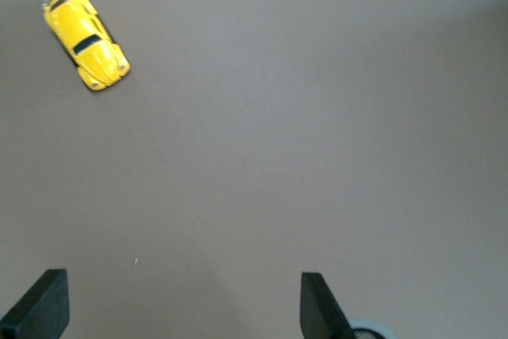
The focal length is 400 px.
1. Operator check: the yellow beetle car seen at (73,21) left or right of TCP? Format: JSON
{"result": "left"}
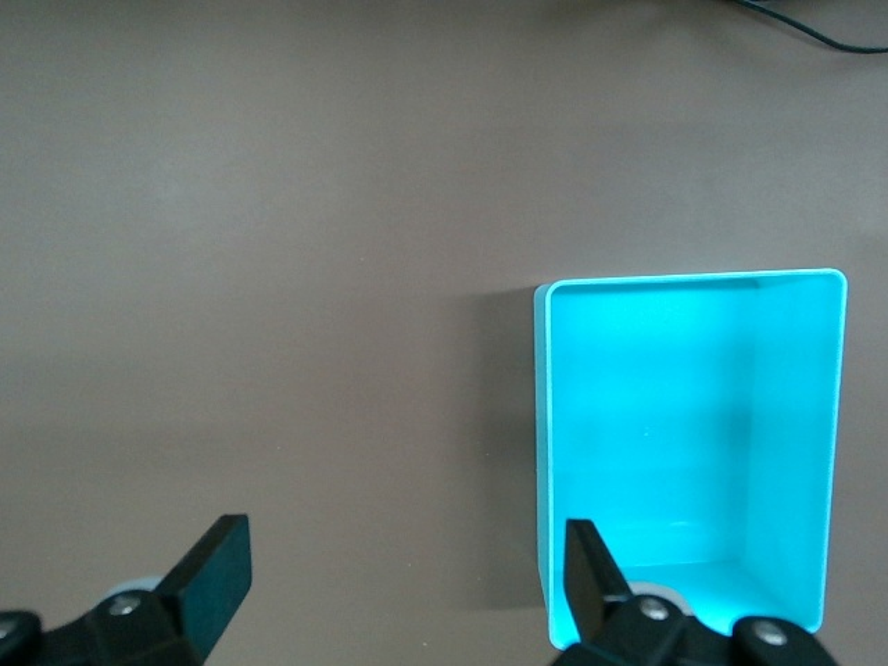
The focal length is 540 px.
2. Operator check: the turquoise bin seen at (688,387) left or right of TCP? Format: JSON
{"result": "right"}
